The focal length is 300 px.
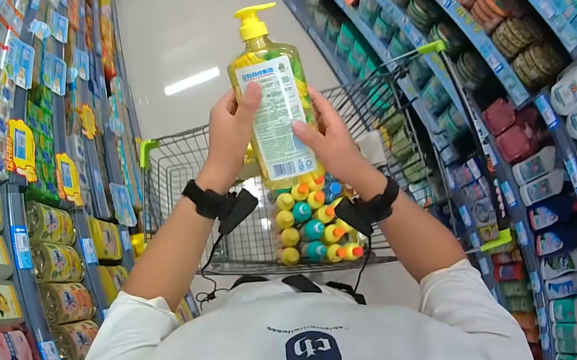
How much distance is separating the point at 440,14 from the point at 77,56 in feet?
5.251

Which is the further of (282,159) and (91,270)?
(91,270)

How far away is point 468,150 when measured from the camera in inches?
43.50

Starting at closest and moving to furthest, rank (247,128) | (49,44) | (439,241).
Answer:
(247,128) → (439,241) → (49,44)

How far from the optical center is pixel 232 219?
42.2 cm

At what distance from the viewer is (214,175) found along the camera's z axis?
0.378 metres

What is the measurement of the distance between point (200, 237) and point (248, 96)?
19.8 cm

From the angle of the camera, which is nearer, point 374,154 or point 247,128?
point 247,128

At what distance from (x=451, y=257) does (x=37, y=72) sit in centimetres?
125.9

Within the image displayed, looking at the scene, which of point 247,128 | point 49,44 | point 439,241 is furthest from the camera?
point 49,44

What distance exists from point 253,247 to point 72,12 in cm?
173.3

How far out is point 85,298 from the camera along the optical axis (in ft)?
2.078

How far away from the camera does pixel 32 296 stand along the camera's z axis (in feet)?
1.382

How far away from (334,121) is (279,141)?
8.3 cm

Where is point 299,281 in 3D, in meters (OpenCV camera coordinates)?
(0.025, 0.200, 0.570)

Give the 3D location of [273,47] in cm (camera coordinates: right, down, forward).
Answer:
(-1.6, -16.4, 34.7)

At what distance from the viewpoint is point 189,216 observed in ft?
1.232

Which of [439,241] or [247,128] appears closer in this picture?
[247,128]

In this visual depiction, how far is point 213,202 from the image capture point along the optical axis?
15.24 inches

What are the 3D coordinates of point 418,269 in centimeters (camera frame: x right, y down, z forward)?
(20.5, 14.1, 42.2)

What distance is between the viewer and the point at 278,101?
356 mm

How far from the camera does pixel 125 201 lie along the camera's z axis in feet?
3.790

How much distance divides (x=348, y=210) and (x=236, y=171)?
0.182 metres
